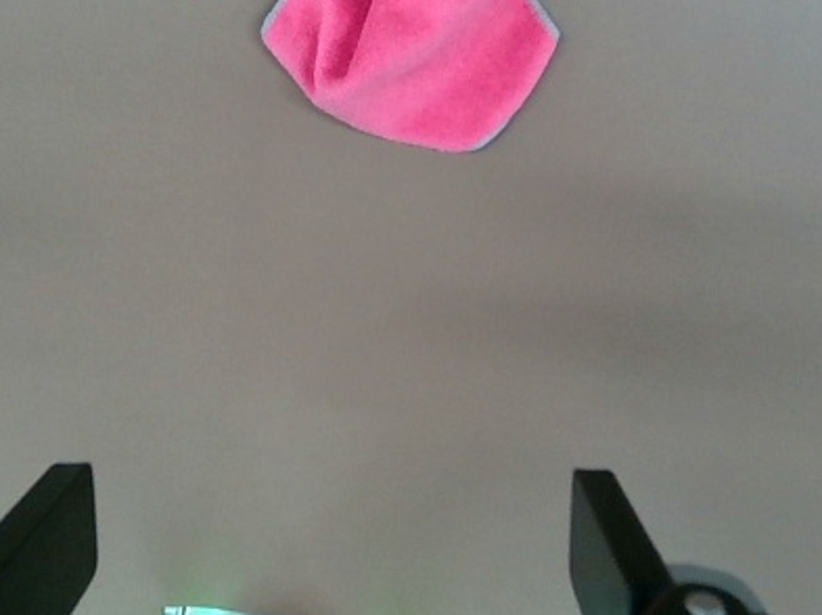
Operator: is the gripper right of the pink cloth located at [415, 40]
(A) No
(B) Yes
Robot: (A)
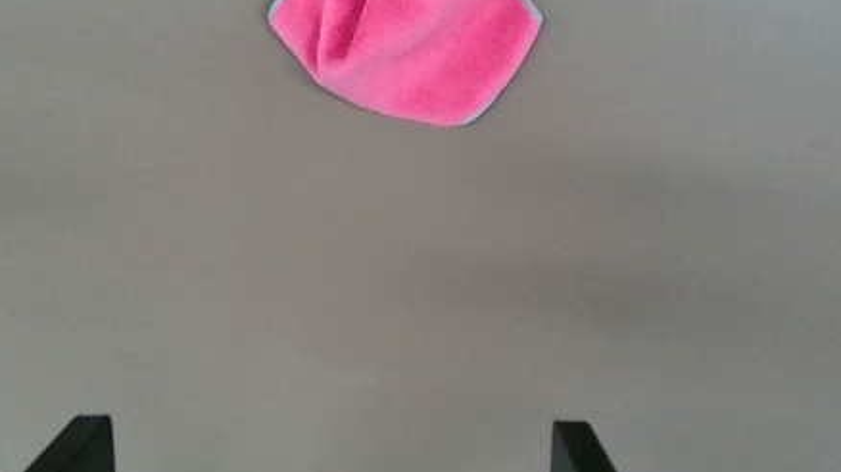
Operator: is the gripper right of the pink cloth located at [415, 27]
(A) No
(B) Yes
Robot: (A)
